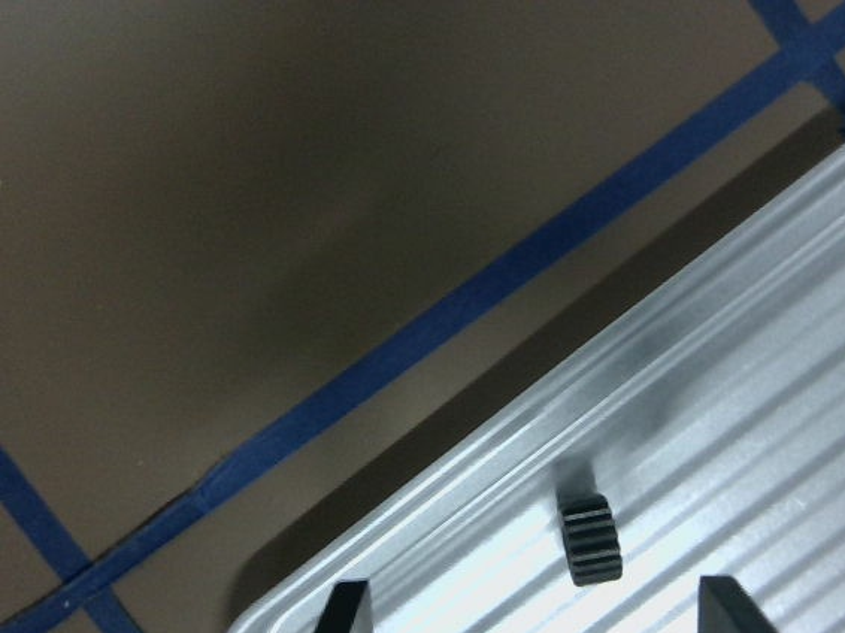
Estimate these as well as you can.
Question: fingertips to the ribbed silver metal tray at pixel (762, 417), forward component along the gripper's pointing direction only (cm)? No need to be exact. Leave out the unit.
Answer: 3

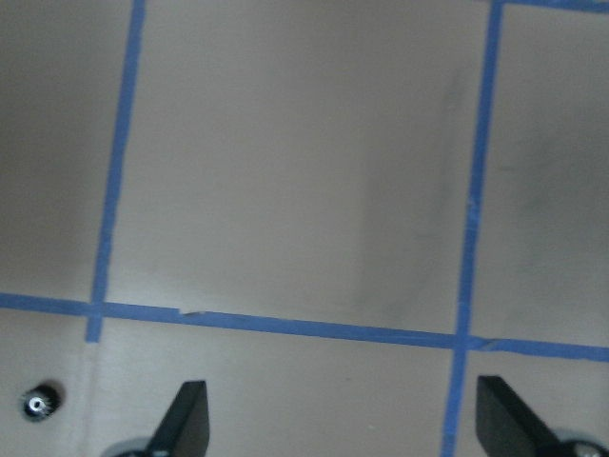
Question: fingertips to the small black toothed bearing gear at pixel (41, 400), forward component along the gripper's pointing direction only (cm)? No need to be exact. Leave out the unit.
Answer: 12

